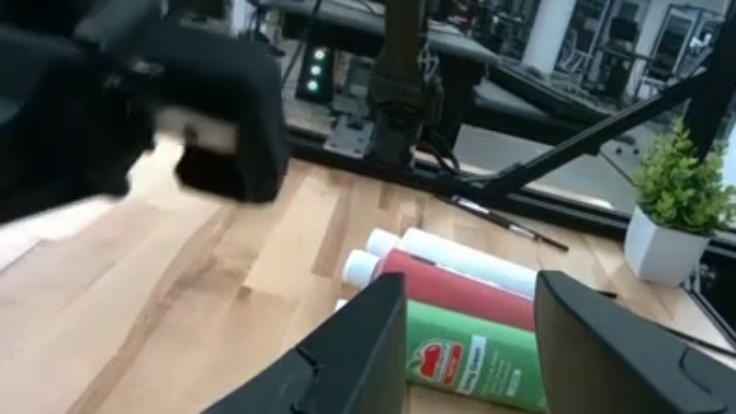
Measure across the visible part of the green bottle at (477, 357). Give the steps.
True size: about 4.7 cm
Edges: (468, 394), (487, 322)
Size in pixels = sqrt((487 - 468)^2 + (394 - 322)^2) = 74 px
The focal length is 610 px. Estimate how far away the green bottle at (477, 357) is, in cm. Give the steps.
Distance from the camera = focal length * true size / size in pixels = 610 * 4.7 / 74 = 38.7 cm
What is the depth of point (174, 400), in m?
0.323
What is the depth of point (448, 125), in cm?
114.9
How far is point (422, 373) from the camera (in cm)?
37.8
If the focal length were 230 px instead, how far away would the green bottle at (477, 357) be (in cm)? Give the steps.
Distance from the camera = focal length * true size / size in pixels = 230 * 4.7 / 74 = 14.6 cm
